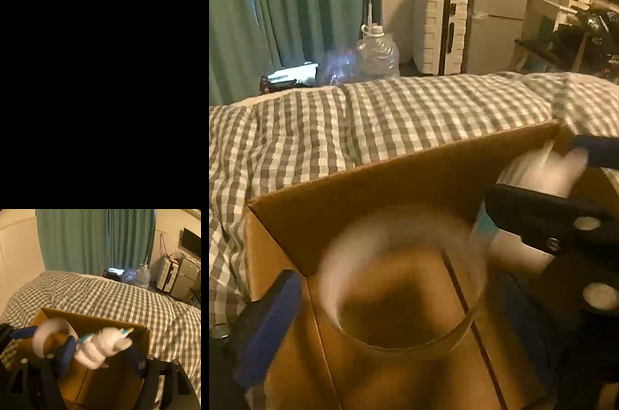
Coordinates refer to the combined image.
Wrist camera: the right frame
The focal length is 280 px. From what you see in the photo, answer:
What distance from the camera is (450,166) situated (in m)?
0.170

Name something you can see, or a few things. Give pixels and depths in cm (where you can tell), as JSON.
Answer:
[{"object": "water jug", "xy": [377, 53]}, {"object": "white toy", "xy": [548, 174]}, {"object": "small fridge", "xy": [496, 24], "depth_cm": 150.0}, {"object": "open cardboard box", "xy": [393, 178], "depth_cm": 16.0}, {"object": "white suitcase", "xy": [439, 28], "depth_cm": 146.1}]

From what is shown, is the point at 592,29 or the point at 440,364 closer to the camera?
the point at 440,364

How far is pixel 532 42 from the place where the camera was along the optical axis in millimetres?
1371

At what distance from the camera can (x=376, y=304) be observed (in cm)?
21.0

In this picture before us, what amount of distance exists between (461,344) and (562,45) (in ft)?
5.432

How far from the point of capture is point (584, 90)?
0.324 metres

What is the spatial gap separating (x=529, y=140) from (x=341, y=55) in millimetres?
1736

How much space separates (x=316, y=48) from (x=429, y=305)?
216.6 centimetres

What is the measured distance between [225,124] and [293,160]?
0.180m

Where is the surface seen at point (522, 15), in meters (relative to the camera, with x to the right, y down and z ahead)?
(0.751, -1.276, 1.479)

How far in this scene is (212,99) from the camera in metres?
1.014

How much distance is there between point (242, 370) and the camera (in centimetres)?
5.5

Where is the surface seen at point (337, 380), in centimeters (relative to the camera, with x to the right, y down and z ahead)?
(-5.5, 13.0, 17.3)

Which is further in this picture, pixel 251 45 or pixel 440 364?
pixel 251 45

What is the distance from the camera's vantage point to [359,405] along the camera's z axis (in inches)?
6.45

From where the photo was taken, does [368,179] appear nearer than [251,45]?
Yes

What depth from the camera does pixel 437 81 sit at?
389mm
